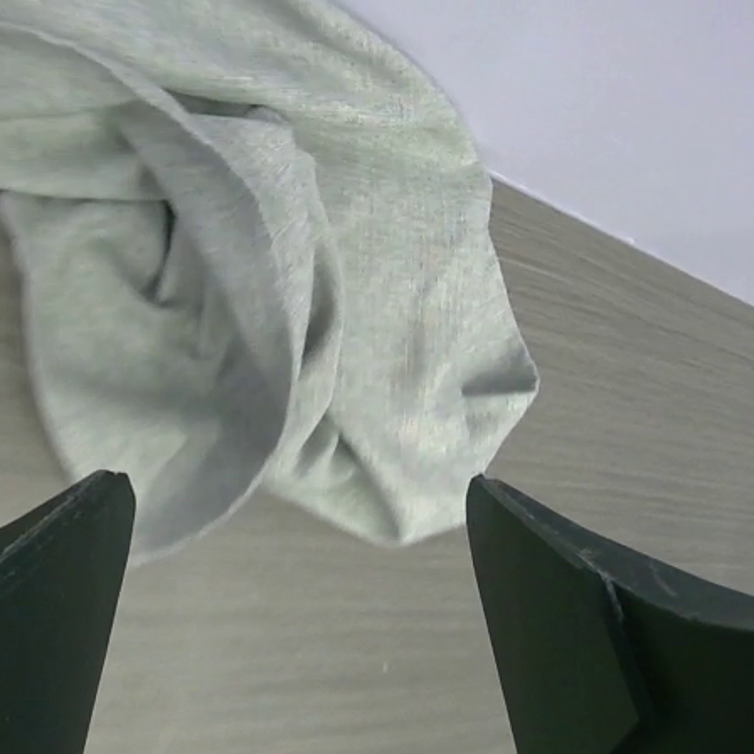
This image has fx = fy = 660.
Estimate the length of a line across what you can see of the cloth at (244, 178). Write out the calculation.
True size: about 18.4 cm
Opposite edges: (25, 320), (416, 69)
Apparent size = sqrt((416 - 25)^2 + (320 - 69)^2) = 465 px
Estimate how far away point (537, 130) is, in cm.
30.1
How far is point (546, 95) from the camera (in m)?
0.273
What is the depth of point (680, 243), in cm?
40.3
